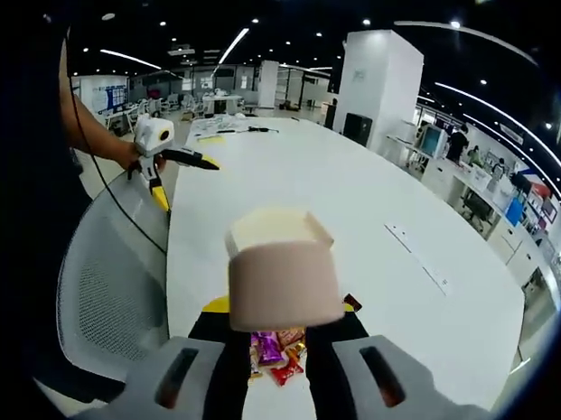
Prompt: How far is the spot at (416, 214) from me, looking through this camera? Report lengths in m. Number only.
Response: 0.59

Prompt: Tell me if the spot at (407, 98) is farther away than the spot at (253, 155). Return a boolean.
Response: true

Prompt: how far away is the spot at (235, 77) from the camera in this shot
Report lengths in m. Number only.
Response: 5.64

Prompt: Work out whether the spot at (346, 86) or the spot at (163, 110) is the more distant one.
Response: spot at (163, 110)

